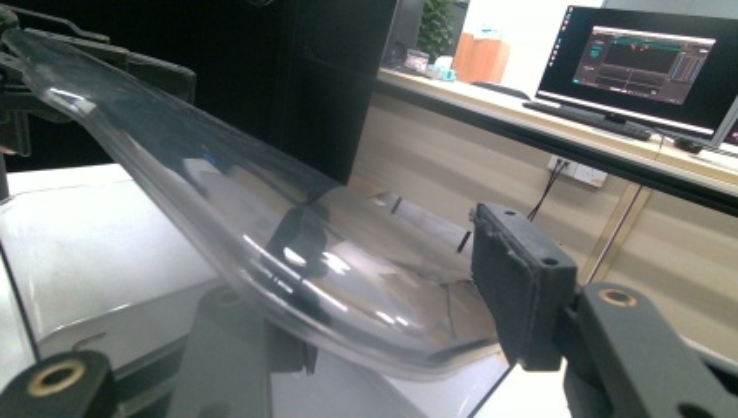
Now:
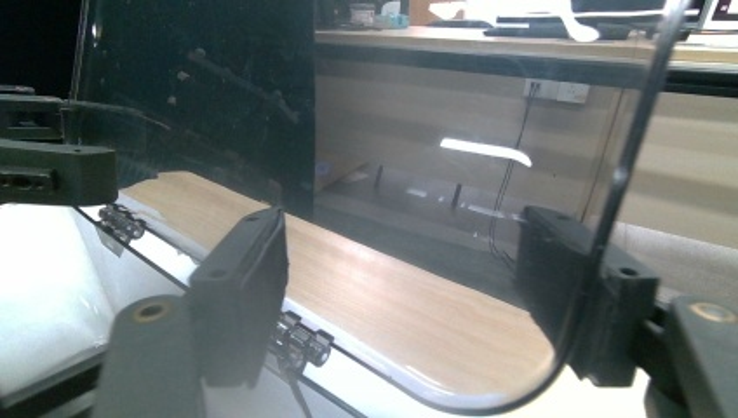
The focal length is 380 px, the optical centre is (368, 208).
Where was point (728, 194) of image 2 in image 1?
[711, 297]
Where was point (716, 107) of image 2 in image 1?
[713, 217]
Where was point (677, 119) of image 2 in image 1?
[678, 220]
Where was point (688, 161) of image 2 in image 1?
[681, 259]
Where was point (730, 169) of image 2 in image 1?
[716, 275]
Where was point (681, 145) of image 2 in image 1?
[677, 243]
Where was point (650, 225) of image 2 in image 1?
hidden
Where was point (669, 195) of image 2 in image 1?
[659, 286]
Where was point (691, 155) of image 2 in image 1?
[685, 255]
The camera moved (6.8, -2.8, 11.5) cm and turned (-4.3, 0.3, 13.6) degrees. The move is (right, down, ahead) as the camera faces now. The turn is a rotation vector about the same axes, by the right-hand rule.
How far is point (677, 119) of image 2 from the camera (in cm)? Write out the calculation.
Same point in image 1: (678, 220)
Lens distortion: small
Corrected for the turn = (678, 220) rotated by (4.3, -0.3, -13.6) degrees = (668, 118)
Disparity in x = 668 - 677 = -9 px, too small to triangulate
Estimated depth: about 97.3 cm
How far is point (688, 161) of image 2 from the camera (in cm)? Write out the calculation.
Same point in image 1: (681, 259)
Lens distortion: small
Corrected for the turn = (681, 259) rotated by (4.3, -0.3, -13.6) degrees = (678, 156)
Disparity in x = 678 - 688 = -10 px
Pixels from centre = 678 - 368 = 310 px
Depth = (focal length * move right - pixels from centre * move ahead) / disparity = (380 * 6.8 - 310 * 11.5) / (-10) = (2584 - 3565) / (-10) = -981 / (-10) = 98.1 cm
